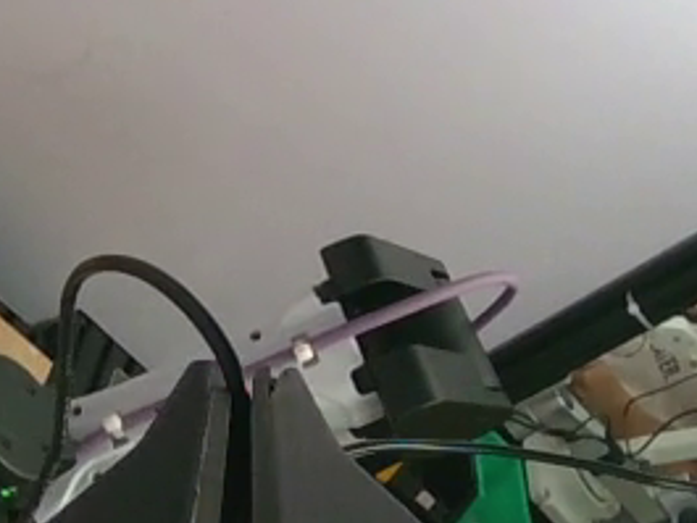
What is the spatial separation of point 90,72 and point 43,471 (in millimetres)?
493

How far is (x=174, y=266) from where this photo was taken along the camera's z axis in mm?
927

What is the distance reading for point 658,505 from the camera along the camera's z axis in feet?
3.377

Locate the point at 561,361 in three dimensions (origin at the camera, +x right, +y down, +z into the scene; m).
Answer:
(0.186, 0.089, 0.934)

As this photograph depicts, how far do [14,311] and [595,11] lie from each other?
0.574m

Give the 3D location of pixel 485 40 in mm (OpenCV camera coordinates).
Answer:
(102, -168, 802)

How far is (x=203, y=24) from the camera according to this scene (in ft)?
2.630

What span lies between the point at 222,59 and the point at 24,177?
21.3cm

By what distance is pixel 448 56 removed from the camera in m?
0.809

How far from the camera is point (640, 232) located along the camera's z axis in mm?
889

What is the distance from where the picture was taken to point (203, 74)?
0.824 meters

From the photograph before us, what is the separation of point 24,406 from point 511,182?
0.535 meters

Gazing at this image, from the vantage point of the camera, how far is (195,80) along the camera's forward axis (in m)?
0.827

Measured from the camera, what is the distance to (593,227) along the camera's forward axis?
88.7 centimetres

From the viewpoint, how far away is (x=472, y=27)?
2.608 feet

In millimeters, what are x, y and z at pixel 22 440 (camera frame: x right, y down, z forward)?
(-132, 73, 406)

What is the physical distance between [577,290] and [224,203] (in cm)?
31.7

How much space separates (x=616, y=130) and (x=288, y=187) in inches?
10.56
